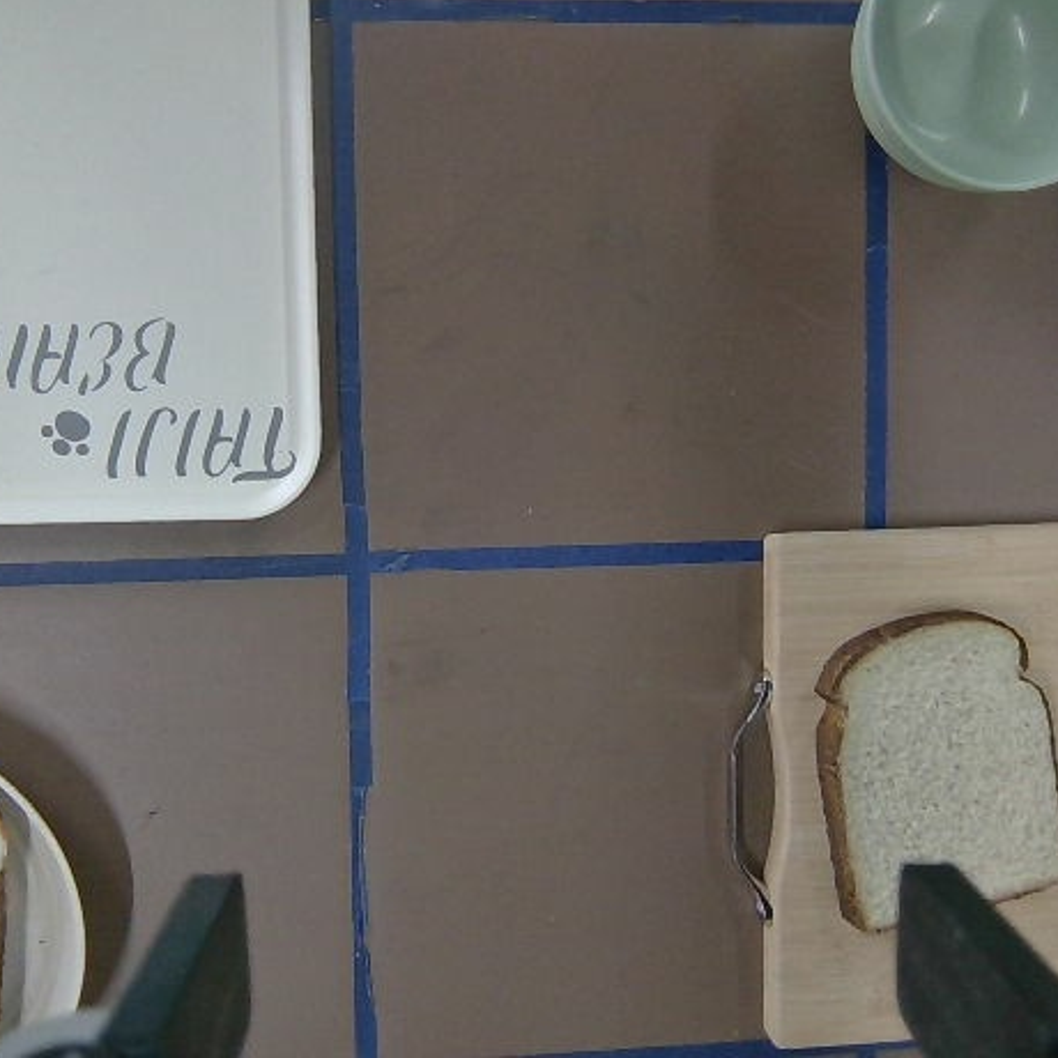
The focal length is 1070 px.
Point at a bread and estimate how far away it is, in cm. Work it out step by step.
Position in the image: (937, 771)
Opposite edges: (822, 788), (1051, 740)
Size in pixels = √((1051 - 822)² + (788 - 740)²) = 234 px
Physical size ≈ 10.9 cm
Depth = focal length × physical size / size in pixels = 1070 × 10.9 / 234 = 49.8 cm
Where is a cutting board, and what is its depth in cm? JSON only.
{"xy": [1040, 576], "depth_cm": 48.5}
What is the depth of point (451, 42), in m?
0.460
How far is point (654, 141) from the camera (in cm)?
46.9
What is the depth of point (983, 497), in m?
0.493
